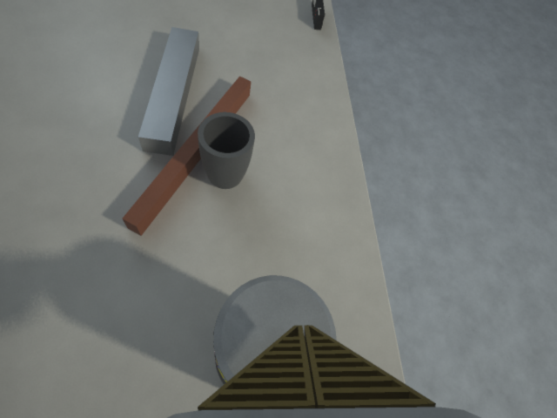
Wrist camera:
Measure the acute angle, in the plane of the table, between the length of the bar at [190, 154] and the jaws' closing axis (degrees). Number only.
62
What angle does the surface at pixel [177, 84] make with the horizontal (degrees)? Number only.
0
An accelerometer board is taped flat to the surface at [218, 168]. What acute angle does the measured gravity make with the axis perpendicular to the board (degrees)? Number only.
87
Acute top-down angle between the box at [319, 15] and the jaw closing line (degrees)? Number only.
89
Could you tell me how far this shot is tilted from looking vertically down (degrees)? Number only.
28
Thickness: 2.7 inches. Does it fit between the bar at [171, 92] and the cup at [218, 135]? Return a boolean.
False
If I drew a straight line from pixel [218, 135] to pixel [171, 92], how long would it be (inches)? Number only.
3.3
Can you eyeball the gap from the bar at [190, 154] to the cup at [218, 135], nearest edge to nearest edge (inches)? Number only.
0.3
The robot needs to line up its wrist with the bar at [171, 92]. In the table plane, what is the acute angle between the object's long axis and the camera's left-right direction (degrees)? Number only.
86
